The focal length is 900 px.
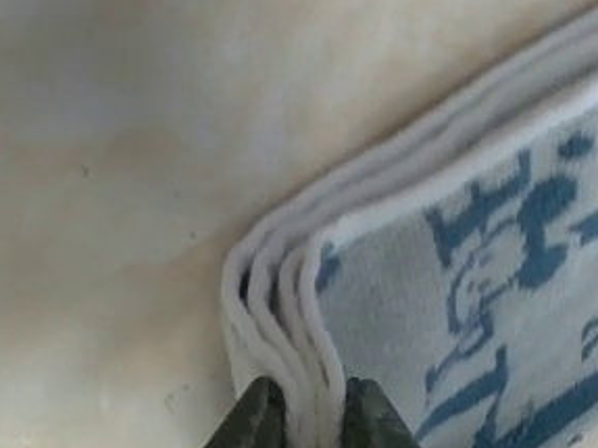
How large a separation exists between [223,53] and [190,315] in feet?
0.167

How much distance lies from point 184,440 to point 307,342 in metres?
0.046

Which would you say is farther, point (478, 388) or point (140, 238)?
point (478, 388)

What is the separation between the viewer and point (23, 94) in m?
0.120

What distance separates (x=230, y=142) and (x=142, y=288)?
0.029 metres

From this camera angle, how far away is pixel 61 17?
11.8 cm

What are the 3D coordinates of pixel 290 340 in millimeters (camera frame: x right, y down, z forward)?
(-1, 20, 154)

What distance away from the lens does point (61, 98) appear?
12.4cm

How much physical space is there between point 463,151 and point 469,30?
0.023 meters

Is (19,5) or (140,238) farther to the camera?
(140,238)

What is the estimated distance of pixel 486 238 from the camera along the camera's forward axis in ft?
0.613

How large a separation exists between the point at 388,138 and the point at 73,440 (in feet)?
0.264

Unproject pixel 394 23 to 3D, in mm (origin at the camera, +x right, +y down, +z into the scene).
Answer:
(16, -33, 153)

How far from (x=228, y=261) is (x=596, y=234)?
9.9 cm

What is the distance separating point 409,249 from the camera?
6.89 inches

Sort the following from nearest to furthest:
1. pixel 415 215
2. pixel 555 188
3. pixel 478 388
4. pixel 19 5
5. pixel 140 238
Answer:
1. pixel 19 5
2. pixel 140 238
3. pixel 415 215
4. pixel 555 188
5. pixel 478 388

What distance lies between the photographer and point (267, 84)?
144 millimetres

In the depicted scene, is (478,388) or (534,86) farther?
(478,388)

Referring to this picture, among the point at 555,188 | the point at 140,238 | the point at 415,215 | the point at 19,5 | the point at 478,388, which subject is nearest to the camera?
the point at 19,5

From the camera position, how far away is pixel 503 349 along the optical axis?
216 mm

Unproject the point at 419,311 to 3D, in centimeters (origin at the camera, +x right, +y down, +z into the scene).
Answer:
(2.5, 1.8, 18.8)

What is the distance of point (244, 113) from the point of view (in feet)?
0.475

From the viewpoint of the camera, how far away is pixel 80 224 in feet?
0.451
